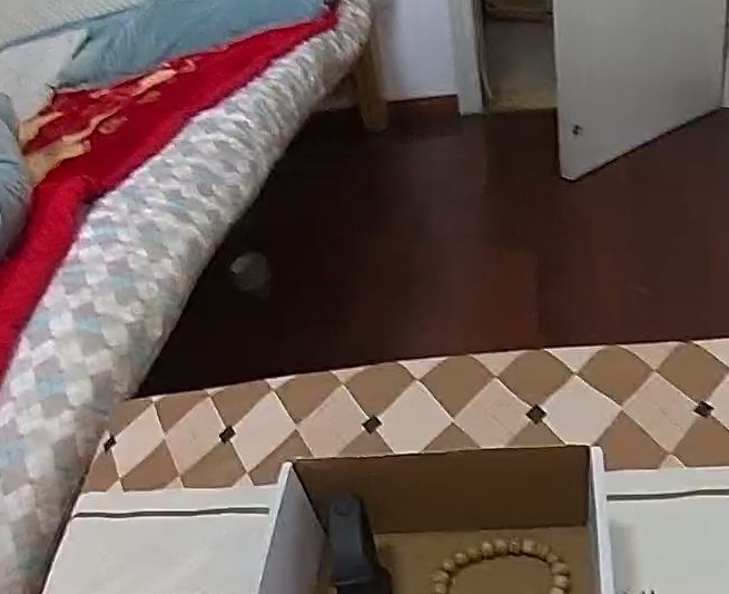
Which of the spot at pixel (386, 216) or the spot at pixel (522, 593) is the shorter distance from the camera?
Answer: the spot at pixel (522, 593)
Which of the spot at pixel (62, 340) or the spot at pixel (620, 304) is the shorter distance from the camera?
Answer: the spot at pixel (62, 340)
Which of the spot at pixel (236, 351) or the spot at pixel (433, 201) is the shorter distance from the camera?
Answer: the spot at pixel (236, 351)
Say the depth of the spot at pixel (220, 495).
Answer: 0.48 m
